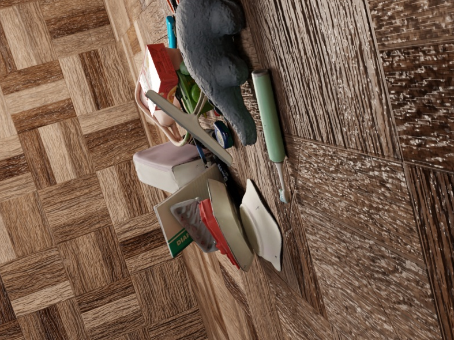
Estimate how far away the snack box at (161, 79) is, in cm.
119.8
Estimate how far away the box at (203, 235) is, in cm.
120.6
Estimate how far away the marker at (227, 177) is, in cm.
124.3
